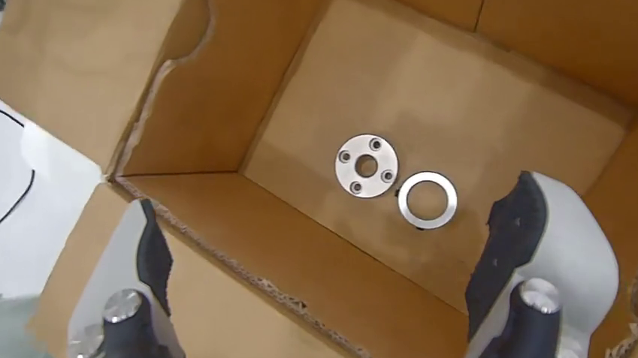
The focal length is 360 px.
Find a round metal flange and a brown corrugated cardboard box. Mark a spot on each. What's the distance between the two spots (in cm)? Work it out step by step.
Round metal flange: at (360, 148), depth ≈ 31.9 cm
Brown corrugated cardboard box: at (600, 2), depth ≈ 17.6 cm
Gap in the image plane ≈ 13.3 cm
Depth gap = 31.9 - 17.6 = 14.3 cm
Straight-line distance = sqrt(gap in the image plane^2 + depth gap^2) = sqrt(13.3^2 + 14.3^2) = 19.5 cm
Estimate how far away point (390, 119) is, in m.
0.33
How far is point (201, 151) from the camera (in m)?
0.30
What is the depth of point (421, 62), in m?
0.32
